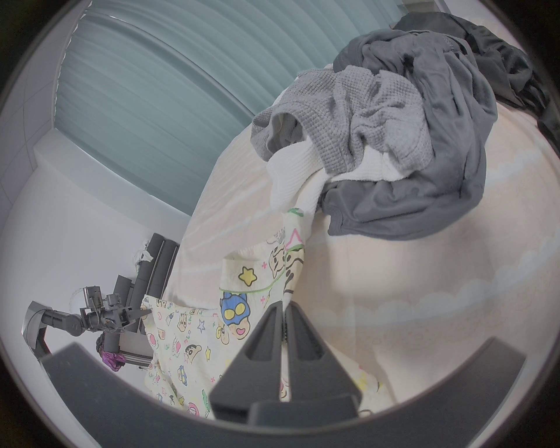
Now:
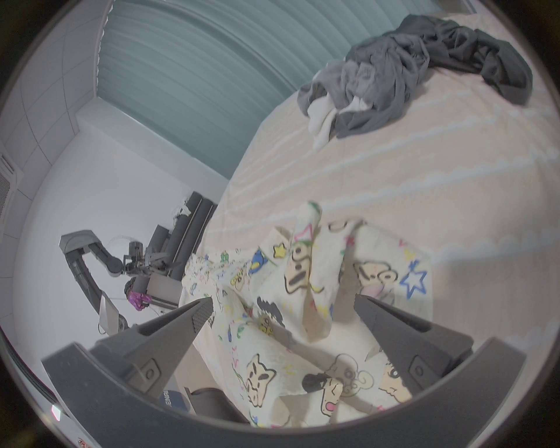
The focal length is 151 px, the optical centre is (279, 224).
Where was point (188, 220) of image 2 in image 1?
[151, 266]
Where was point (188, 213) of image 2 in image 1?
[150, 258]
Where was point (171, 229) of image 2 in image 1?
[133, 278]
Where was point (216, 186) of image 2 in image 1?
[177, 225]
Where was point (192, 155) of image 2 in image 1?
[150, 192]
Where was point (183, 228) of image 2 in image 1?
[147, 275]
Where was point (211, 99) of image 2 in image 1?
[165, 130]
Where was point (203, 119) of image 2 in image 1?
[158, 152]
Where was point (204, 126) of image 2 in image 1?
[160, 160]
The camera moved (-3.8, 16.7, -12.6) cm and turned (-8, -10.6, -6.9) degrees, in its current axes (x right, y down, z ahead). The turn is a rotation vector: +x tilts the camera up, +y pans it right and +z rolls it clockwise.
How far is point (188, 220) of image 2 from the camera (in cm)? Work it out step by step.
Same point in image 1: (151, 266)
Lens distortion: too large to triangulate
Depth ≈ 186.1 cm
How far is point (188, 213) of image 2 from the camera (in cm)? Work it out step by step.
Same point in image 1: (150, 258)
Lens distortion: too large to triangulate
Depth ≈ 186.3 cm
